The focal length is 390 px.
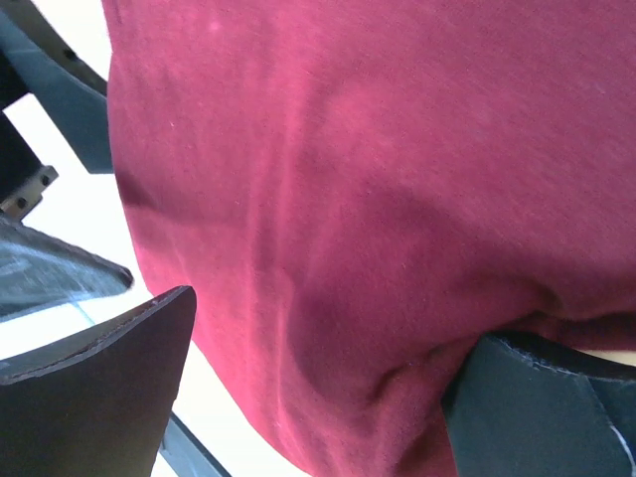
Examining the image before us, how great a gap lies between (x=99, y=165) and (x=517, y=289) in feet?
0.76

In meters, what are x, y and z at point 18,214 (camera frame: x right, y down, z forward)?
(-0.148, -0.013, 0.191)

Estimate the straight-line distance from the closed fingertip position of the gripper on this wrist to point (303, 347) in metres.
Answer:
0.02

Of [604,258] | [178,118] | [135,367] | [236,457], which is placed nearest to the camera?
[604,258]

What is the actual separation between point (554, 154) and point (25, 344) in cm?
83.8

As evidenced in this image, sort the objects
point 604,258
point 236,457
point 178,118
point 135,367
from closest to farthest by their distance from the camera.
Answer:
point 604,258, point 135,367, point 178,118, point 236,457

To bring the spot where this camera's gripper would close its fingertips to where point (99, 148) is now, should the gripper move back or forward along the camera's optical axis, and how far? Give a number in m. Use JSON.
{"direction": "forward", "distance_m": 0.071}

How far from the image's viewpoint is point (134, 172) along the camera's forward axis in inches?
7.41

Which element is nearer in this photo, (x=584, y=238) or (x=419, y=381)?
(x=584, y=238)

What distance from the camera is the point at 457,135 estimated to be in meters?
0.09

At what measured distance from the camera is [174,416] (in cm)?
47.5

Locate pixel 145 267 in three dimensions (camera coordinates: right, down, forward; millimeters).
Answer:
(-100, 15, 224)

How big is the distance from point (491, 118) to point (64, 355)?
10.2cm

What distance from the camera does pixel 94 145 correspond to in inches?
8.63

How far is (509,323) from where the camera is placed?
0.09 m

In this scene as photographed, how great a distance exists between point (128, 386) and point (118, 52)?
140 mm

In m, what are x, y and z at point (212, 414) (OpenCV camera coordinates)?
(-0.103, 0.166, 0.373)

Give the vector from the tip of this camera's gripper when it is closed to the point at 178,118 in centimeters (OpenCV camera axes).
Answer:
(-5.2, -6.8, 0.7)

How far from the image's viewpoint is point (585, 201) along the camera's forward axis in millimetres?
75

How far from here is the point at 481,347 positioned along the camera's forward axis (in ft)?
0.31

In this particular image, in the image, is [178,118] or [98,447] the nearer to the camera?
[98,447]

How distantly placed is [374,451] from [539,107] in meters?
0.12

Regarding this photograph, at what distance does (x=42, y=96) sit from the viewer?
0.661 feet

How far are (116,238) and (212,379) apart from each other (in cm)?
16.0

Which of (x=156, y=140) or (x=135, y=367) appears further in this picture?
(x=156, y=140)

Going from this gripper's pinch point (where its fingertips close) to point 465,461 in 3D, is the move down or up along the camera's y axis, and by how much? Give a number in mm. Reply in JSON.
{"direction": "down", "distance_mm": 40}

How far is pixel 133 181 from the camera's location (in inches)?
7.60
